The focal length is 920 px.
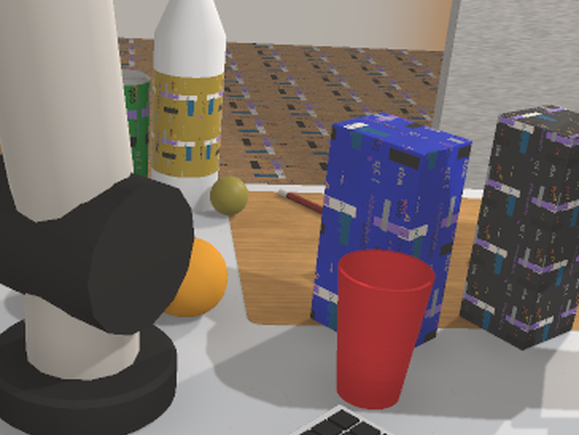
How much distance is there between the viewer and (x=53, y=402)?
1.987 feet

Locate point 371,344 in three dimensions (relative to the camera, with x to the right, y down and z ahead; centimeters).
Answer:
(5.9, 9.2, 66.7)

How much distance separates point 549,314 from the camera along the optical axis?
804 mm

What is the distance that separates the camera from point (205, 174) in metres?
1.015

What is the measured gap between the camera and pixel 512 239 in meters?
0.786

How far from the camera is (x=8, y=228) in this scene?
0.595 metres

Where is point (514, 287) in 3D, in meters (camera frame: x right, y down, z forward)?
(0.190, 0.060, 0.793)

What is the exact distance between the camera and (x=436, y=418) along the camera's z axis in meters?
0.692

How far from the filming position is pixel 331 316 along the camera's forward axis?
0.798 meters

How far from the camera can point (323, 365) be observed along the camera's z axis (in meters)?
0.746

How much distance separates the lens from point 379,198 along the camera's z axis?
0.732 meters
